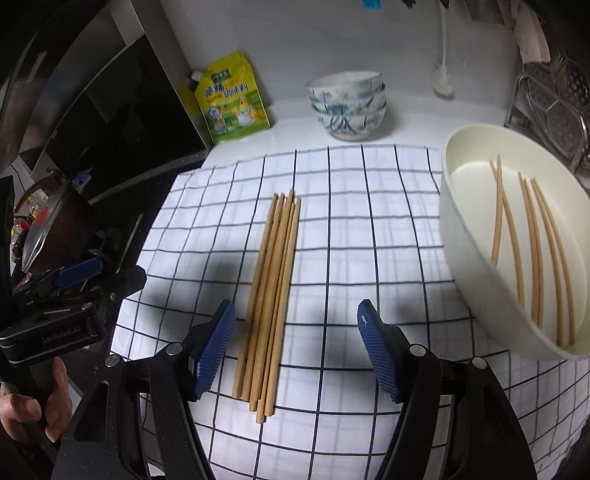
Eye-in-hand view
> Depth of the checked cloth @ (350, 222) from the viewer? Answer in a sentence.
Looking through the camera, the checked cloth @ (350, 222) is about 0.243 m away.
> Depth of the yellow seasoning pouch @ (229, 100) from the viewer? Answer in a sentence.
Looking through the camera, the yellow seasoning pouch @ (229, 100) is about 0.354 m away.
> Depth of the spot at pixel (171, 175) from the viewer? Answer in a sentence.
Looking through the camera, the spot at pixel (171, 175) is about 0.407 m away.
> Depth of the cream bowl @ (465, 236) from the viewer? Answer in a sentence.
Looking through the camera, the cream bowl @ (465, 236) is about 0.130 m away.
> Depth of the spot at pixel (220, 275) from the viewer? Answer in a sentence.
Looking through the camera, the spot at pixel (220, 275) is about 0.244 m away.
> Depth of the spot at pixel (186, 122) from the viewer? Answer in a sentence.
Looking through the camera, the spot at pixel (186, 122) is about 0.341 m away.
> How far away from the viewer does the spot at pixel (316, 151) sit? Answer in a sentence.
The spot at pixel (316, 151) appears at a camera distance of 0.299 m.
